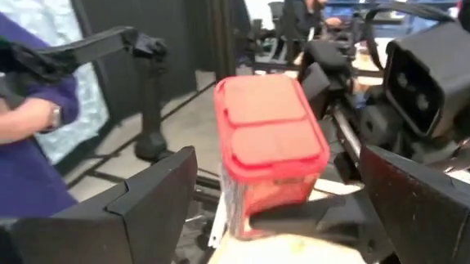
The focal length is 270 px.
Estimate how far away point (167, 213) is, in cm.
8.0
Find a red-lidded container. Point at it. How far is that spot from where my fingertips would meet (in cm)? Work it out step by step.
Where the fingertips would meet: pixel (285, 161), depth ≈ 10.9 cm
Red-lidded container: pixel (273, 144), depth ≈ 11.0 cm
Forward = object depth − fingertip depth = 11.0 − 10.9 = 0.1 cm
Right of the fingertips ≈ -0.5 cm
Down from the fingertips ≈ -0.7 cm
Distance = √(forward² + right² + down²) = √(0.1² + (-0.5)² + (-0.7)²) = 0.9 cm
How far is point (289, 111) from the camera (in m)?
0.122
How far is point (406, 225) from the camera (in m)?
0.086
